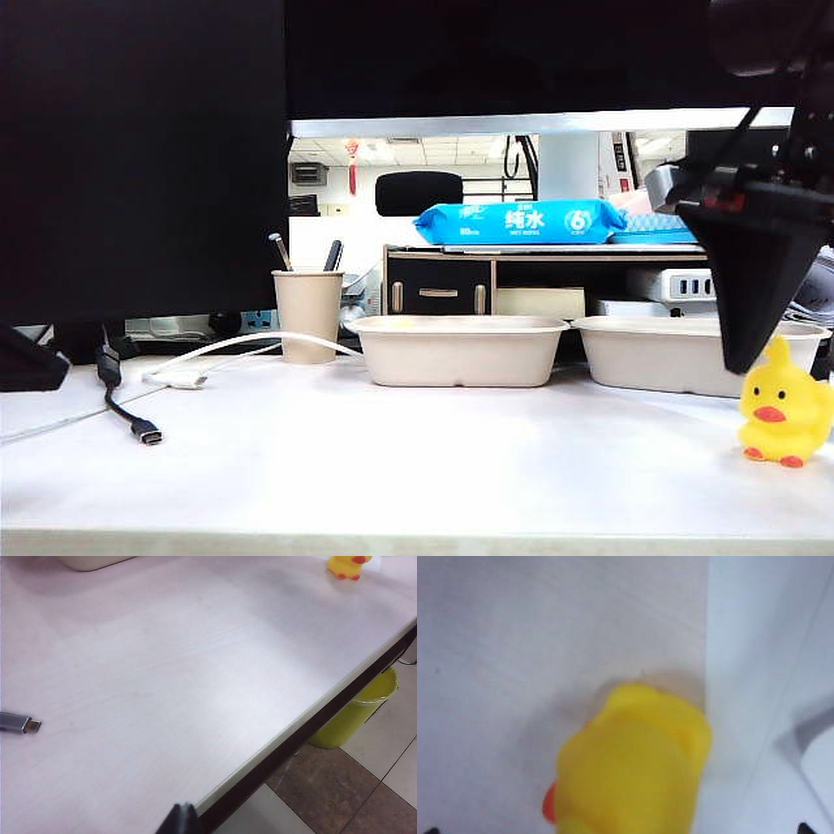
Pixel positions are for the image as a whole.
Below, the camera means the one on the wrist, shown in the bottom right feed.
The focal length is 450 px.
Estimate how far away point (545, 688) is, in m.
0.144
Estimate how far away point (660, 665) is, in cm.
14.0
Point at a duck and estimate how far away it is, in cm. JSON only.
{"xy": [630, 800], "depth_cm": 9.8}
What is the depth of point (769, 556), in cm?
13.2
